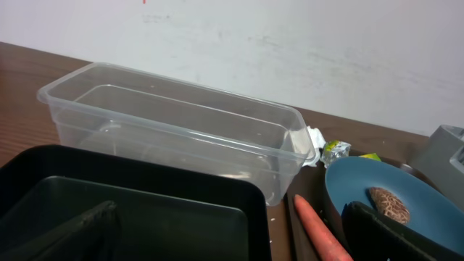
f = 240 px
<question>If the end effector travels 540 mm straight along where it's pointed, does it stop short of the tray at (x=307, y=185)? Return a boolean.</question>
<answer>false</answer>
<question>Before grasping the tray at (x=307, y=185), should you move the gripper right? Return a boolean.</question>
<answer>true</answer>
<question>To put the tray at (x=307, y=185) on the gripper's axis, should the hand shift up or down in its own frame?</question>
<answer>down</answer>
